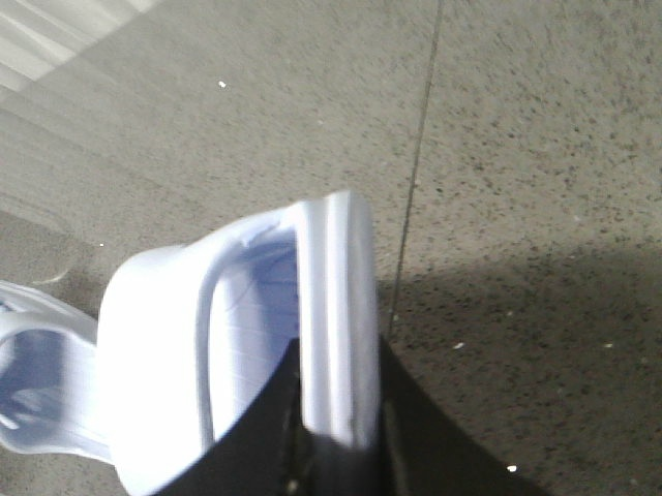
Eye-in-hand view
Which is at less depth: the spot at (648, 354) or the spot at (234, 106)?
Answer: the spot at (648, 354)
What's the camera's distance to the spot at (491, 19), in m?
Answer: 0.33 metres
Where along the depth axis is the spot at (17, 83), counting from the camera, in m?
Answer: 1.03 metres
